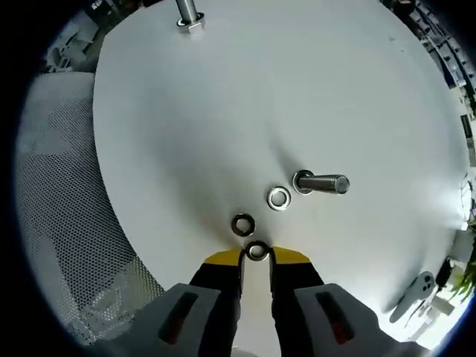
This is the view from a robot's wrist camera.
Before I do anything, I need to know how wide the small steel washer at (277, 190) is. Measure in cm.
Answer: around 1.9 cm
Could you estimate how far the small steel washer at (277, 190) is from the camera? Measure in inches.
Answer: around 4.8 in
